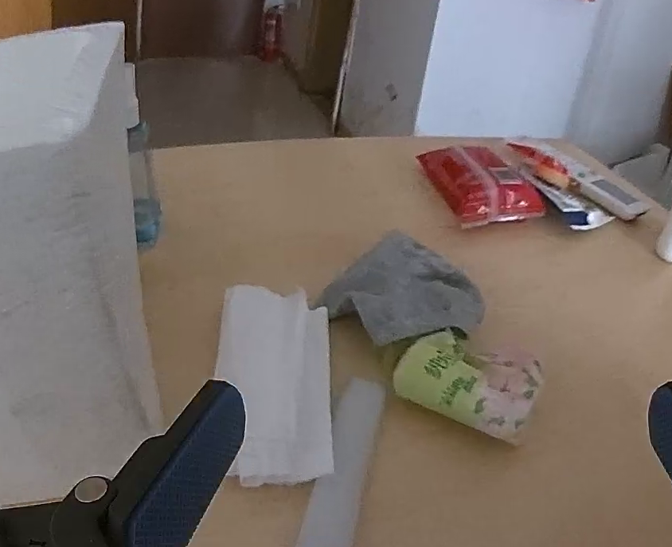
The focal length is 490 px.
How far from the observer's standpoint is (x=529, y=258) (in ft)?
1.20

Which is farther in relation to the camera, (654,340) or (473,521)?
(654,340)

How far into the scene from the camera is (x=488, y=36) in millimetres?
1515

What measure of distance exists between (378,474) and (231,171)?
0.32 meters

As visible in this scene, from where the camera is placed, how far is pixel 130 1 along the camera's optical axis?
304.9 centimetres

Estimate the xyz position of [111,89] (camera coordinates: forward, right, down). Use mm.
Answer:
(169, -92, -68)

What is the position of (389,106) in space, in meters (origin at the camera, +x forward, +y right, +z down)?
(1.858, 0.198, -0.659)

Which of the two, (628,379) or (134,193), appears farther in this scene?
(134,193)

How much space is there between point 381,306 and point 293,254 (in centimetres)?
10.9

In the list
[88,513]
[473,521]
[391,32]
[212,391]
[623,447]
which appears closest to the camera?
[88,513]

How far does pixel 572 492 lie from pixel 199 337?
0.22 m

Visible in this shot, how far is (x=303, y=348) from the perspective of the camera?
258 mm

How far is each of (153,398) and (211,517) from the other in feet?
0.19

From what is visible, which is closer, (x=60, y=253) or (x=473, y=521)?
(x=60, y=253)

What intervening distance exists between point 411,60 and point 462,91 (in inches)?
8.67

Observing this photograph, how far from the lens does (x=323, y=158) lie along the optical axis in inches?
18.99

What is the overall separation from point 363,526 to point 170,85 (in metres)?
3.29

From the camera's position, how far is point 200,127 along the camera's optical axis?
242.2 centimetres

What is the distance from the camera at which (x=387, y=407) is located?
24.8cm

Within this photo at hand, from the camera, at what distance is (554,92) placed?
1.73 metres

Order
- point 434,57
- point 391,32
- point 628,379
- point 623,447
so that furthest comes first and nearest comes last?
point 391,32
point 434,57
point 628,379
point 623,447

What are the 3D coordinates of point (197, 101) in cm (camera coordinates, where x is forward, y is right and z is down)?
(274.6, -87.1, -99.5)

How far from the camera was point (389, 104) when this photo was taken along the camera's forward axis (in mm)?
1858
